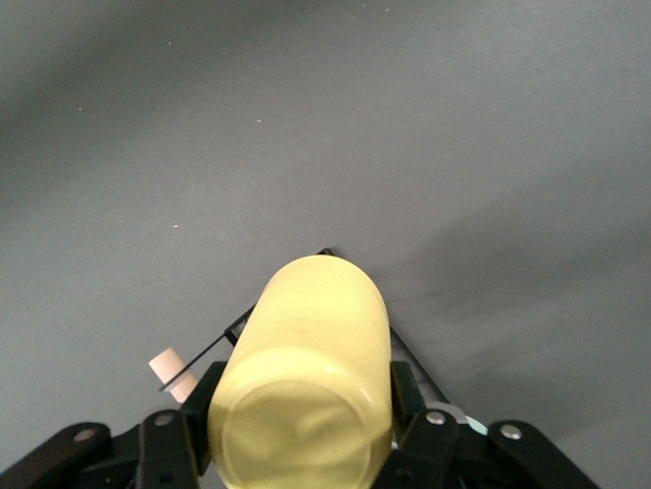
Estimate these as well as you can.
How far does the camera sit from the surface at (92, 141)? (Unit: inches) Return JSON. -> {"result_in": 15.2}
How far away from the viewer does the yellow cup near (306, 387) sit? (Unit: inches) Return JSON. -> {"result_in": 4.3}
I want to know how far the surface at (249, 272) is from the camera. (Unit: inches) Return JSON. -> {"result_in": 14.8}
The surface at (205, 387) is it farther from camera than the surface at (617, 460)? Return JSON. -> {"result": false}
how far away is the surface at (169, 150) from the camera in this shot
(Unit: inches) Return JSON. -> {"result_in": 14.7}
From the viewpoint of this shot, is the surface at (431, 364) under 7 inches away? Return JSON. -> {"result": false}
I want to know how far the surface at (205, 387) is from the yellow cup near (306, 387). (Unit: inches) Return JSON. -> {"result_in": 1.8}
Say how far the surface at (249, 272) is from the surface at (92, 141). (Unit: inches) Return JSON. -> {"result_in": 8.1}
